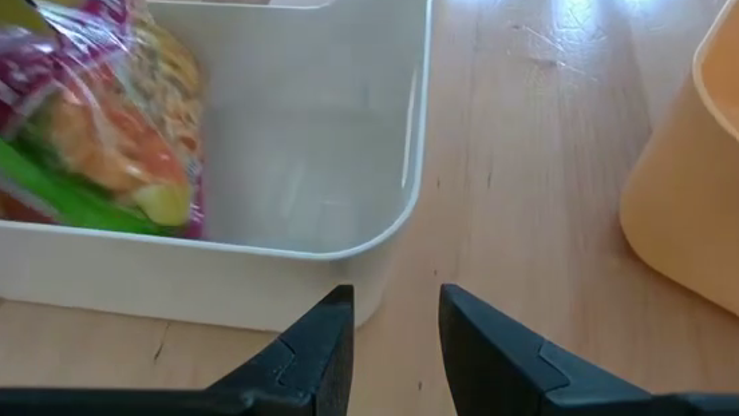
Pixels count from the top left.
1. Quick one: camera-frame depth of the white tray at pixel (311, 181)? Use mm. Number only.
210
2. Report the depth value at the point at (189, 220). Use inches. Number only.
5.6
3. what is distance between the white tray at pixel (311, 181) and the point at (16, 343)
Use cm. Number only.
13.9
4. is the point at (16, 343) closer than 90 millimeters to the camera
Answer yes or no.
No.
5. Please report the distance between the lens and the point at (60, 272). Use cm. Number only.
13.3
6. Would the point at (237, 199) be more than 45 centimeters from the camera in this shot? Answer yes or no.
No.
